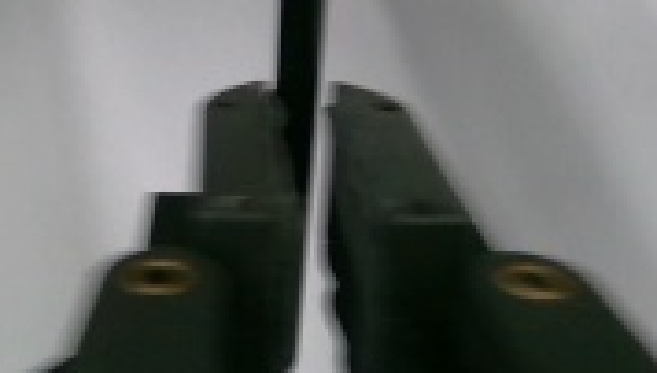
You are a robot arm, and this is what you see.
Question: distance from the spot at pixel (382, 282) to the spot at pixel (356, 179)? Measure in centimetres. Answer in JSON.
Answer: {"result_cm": 1.2}

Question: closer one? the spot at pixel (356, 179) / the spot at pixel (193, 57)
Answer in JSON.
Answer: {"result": "spot at pixel (356, 179)"}

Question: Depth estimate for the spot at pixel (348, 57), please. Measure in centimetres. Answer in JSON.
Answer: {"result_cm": 22.1}

